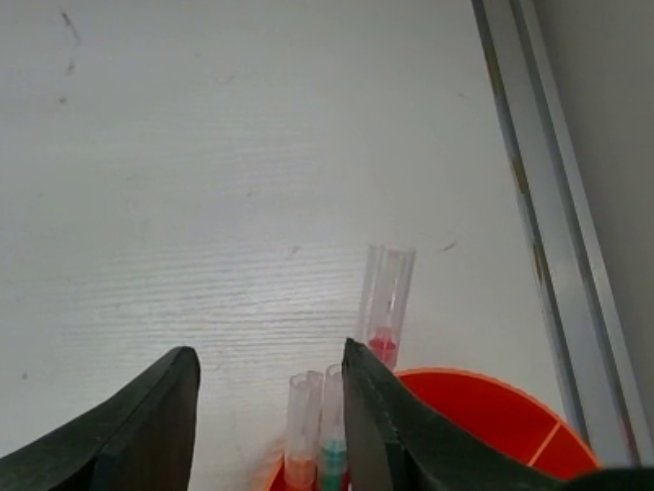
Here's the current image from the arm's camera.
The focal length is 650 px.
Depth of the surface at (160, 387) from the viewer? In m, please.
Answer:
0.110 m
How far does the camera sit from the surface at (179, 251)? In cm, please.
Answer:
33.8 cm
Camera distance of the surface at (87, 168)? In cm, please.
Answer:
34.2 cm
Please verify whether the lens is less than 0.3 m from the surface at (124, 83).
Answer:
Nope
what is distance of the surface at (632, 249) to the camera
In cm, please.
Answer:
41.7 cm
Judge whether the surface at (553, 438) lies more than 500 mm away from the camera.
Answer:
Nope
